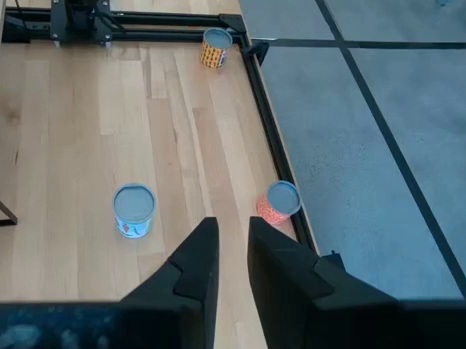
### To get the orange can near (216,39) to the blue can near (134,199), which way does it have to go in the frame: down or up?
Down

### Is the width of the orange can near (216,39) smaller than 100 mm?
Yep

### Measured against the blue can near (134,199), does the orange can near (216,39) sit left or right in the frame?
Right

